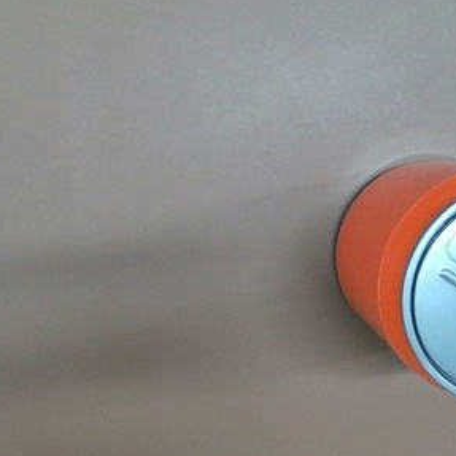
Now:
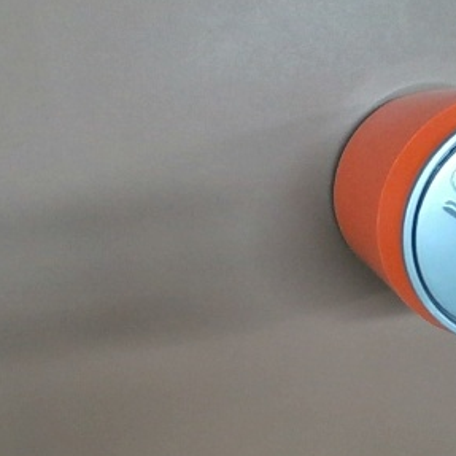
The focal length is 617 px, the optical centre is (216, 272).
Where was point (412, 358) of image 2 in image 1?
[411, 415]
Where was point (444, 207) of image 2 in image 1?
[440, 274]
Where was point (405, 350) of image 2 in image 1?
[405, 407]
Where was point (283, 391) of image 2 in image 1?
[286, 446]
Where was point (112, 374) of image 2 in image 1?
[118, 426]
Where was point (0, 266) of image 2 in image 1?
[15, 319]
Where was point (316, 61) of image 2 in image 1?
[320, 132]
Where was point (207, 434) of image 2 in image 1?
out of view
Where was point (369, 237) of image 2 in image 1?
[370, 299]
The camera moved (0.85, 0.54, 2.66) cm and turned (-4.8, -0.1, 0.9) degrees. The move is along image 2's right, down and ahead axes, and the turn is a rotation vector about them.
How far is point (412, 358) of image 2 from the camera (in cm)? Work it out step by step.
Same point in image 1: (411, 415)
Lens distortion: small
With the camera's turn undone = (411, 415) rotated by (4.8, 0.1, -0.9) degrees = (411, 358)
Parallax in x = 411 - 412 = -1 px, too small to triangulate
Depth by eye ≈ 63.8 cm
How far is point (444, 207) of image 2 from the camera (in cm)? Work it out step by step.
Same point in image 1: (440, 274)
Lens distortion: small
With the camera's turn undone = (440, 274) rotated by (4.8, 0.1, -0.9) degrees = (442, 219)
Parallax in y = 219 - 207 = 12 px
Pixels from centre = 219 - 272 = -53 px
Depth = (focal length × move down - pixels from centre × move ahead) / parallax = (617 × 0.54 - (-53) × 2.66) / 12 = (333.18 - (-140.98)) / 12 = 474.16 / 12 = 39.5 cm
